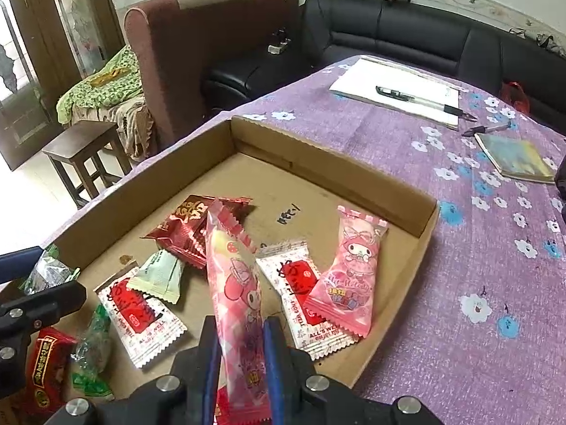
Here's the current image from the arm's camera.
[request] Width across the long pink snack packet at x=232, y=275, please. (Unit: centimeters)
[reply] About 1.8 centimeters.
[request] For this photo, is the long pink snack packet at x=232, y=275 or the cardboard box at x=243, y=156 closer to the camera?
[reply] Going with the long pink snack packet.
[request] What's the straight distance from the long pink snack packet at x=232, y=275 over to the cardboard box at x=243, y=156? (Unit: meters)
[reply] 0.198 meters or so.
